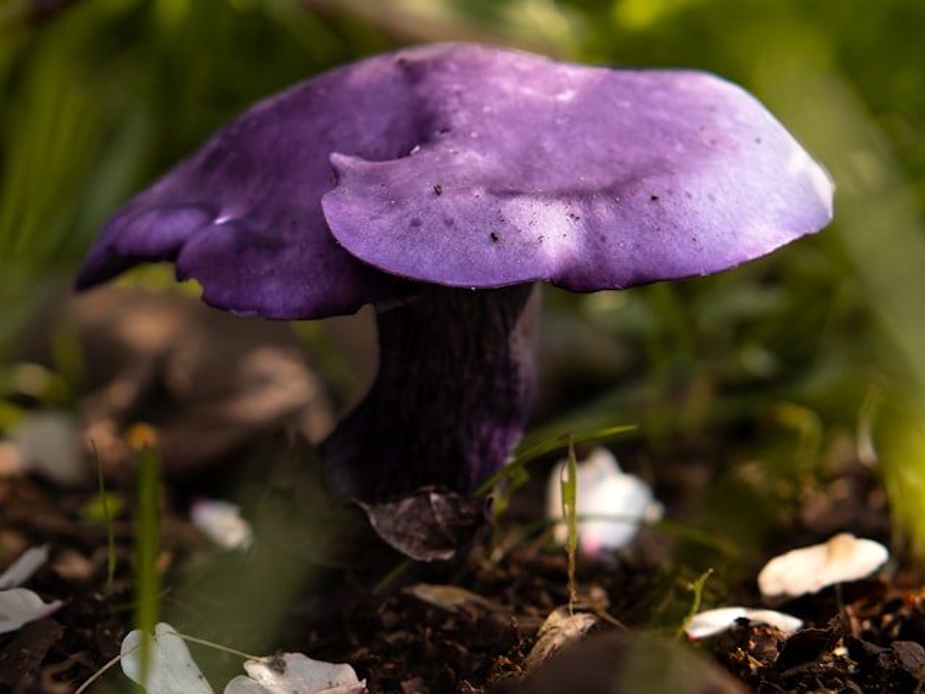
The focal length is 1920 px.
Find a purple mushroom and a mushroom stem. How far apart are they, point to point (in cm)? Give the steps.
Purple mushroom: pixel (463, 227), depth ≈ 17.2 cm
Mushroom stem: pixel (440, 395), depth ≈ 20.3 cm
Gap in the image plane ≈ 1.8 cm
Depth gap = 20.3 − 17.2 = 3.1 cm
Straight-line distance = √(gap in the image plane² + depth gap²) = √(1.8² + 3.1²) = 3.6 cm
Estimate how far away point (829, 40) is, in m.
0.31
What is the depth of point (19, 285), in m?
0.30
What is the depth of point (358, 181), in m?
0.18
